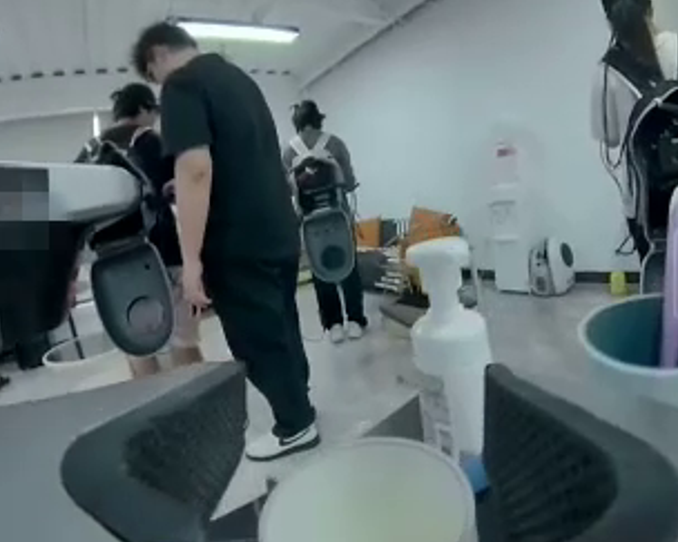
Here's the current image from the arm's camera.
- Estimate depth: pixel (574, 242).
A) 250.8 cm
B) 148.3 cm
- A) 250.8 cm
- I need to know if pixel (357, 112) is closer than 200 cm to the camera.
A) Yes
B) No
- B) No
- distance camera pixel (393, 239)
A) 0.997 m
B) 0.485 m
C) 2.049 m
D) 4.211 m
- D) 4.211 m
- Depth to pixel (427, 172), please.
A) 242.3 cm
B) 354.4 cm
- B) 354.4 cm
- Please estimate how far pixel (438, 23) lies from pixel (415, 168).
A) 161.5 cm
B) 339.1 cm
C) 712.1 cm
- A) 161.5 cm
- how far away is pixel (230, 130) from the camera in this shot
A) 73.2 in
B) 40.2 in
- B) 40.2 in
